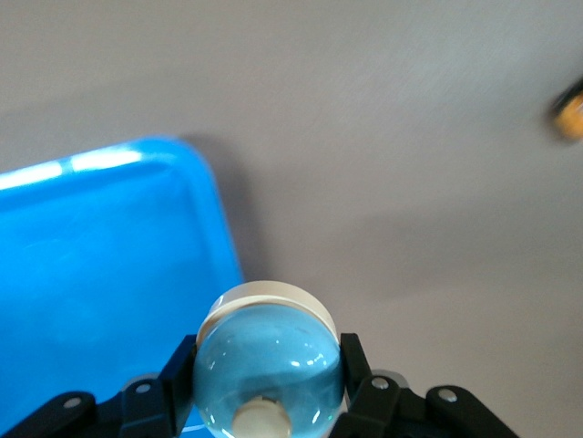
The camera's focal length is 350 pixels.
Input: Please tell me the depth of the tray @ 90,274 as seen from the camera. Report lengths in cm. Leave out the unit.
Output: 27.2
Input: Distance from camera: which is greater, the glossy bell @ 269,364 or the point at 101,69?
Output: point at 101,69
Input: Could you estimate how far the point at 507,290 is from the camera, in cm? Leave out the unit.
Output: 27.3
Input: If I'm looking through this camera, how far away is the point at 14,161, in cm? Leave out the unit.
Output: 25.7
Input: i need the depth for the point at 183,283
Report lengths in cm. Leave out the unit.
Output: 27.1
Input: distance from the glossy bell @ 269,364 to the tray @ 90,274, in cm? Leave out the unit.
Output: 21.5
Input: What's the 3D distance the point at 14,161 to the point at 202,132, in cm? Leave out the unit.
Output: 14.3
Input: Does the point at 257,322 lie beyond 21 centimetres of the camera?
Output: No.
